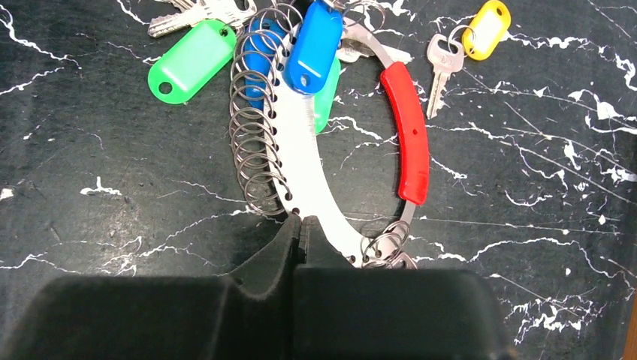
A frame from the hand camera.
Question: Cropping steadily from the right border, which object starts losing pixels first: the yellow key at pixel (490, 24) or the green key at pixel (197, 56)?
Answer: the yellow key

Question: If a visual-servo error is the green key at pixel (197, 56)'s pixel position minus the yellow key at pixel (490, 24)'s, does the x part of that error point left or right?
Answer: left

